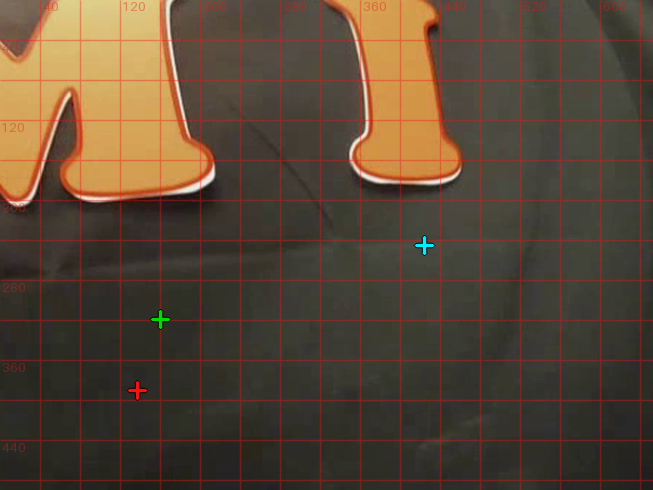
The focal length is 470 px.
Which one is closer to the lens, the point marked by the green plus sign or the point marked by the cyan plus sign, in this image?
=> The point marked by the green plus sign
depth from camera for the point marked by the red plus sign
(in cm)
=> 47.8 centimeters
